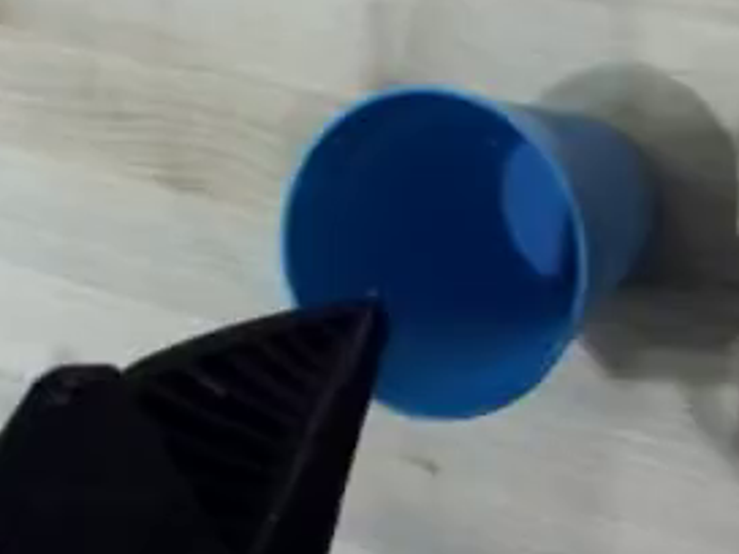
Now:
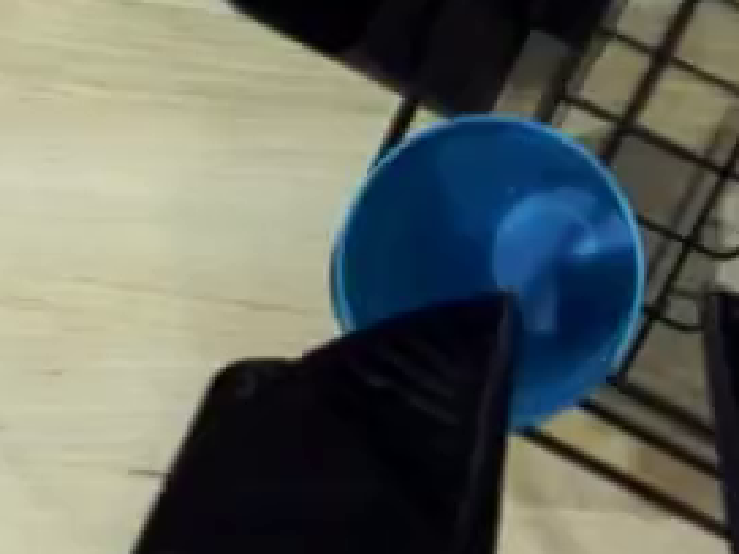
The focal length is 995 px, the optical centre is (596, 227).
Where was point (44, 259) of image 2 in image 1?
out of view
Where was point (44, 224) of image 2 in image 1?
out of view
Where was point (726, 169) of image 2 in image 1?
out of view
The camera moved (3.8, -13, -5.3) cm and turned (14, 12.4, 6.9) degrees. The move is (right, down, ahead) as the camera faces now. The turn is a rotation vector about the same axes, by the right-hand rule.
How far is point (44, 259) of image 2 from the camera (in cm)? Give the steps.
Same point in image 1: out of view, so can't triangulate
Depth ≈ 38.0 cm
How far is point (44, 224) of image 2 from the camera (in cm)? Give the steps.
Same point in image 1: out of view, so can't triangulate
Depth ≈ 38.0 cm
